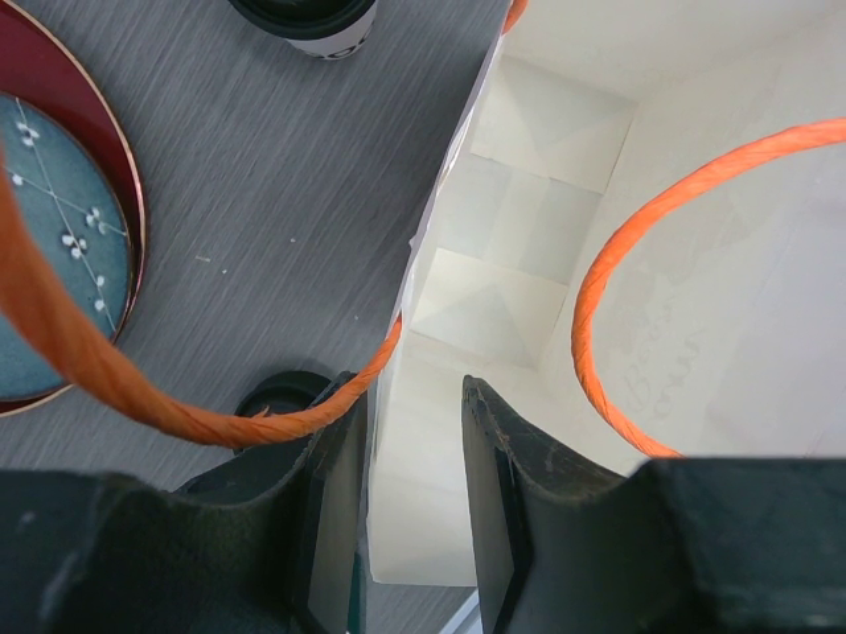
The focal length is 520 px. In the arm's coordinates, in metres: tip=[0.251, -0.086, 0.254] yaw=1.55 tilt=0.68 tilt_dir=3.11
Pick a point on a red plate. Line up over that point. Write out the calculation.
Red plate: at (40, 71)
Where the gripper would land: (415, 279)
Gap right in the picture ≈ -0.243 m
Gap up in the picture ≈ 0.140 m
Picture right, in the arm's axes = (cos(yaw), sin(yaw)) = (cos(1.55), sin(1.55)) = (0.021, 1.000)
Picture up, in the arm's axes = (-sin(yaw), cos(yaw)) = (-1.000, 0.021)
Move = gap right × picture right + gap up × picture up = -0.243 × (0.021, 1.000) + 0.140 × (-1.000, 0.021) = (-0.145, -0.240) m
Goal = tip + move = (0.251, -0.086) + (-0.145, -0.240) = (0.106, -0.326) m
Length of the move = √((-0.145)² + (-0.240)²) = 0.280 m
Lined up before moving (within 0.02 m)? 0.280 ≥ 0.02, so no
